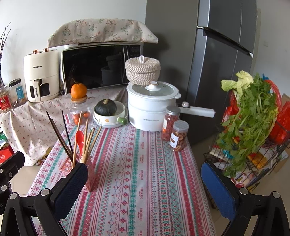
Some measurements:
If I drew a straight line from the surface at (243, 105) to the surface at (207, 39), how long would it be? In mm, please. About 481 mm apart.
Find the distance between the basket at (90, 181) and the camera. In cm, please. Depth: 35.1 cm.
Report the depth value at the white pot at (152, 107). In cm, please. 53.3 cm or so.
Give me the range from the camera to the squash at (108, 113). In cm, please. Its depth is about 59.1 cm.
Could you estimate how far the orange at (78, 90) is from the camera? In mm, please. Around 555 mm.
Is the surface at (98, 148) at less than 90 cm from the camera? yes
